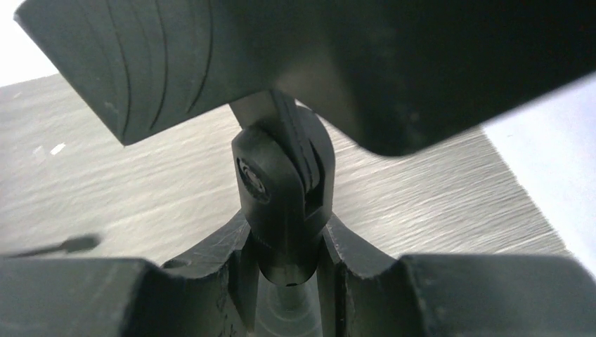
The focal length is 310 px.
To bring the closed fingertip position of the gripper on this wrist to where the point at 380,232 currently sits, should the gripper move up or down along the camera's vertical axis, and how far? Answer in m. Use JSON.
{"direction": "down", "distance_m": 0.030}

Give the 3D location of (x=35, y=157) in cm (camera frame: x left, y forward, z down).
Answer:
(24.7, 28.6, -1.4)

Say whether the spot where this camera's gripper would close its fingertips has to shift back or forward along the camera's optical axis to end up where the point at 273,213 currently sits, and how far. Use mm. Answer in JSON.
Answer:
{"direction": "back", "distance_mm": 60}

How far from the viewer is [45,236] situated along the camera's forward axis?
0.826 ft

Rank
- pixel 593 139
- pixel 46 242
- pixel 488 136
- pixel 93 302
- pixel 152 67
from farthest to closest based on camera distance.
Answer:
pixel 488 136 > pixel 46 242 > pixel 593 139 > pixel 152 67 > pixel 93 302

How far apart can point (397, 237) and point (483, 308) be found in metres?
0.225

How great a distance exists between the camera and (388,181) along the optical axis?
26.4 centimetres

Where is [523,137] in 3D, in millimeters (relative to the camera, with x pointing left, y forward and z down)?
(-203, 267, -31)

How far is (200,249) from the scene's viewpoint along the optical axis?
0.087 metres

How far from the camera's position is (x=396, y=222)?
0.813 ft

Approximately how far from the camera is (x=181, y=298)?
4.7 cm

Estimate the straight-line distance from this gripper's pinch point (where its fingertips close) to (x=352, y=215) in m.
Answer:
0.115

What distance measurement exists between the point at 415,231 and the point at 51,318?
249mm

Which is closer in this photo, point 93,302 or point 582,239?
point 93,302

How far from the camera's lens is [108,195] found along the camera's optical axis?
26.7cm

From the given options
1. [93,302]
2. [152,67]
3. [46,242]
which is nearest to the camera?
[93,302]

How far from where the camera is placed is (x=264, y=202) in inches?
3.42

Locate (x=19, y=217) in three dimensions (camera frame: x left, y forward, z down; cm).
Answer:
(23.8, 26.0, 4.0)

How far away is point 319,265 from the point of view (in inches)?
4.63

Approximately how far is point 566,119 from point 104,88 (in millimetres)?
301

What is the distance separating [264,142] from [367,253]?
0.135 feet

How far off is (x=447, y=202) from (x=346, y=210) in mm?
86

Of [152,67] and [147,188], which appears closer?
[152,67]

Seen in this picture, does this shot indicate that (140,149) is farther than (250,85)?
Yes

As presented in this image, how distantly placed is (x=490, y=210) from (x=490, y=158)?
5.1 cm

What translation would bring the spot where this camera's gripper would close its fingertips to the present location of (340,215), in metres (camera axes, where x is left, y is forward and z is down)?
(-0.041, 0.102, 0.018)

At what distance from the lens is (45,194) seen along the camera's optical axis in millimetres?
269
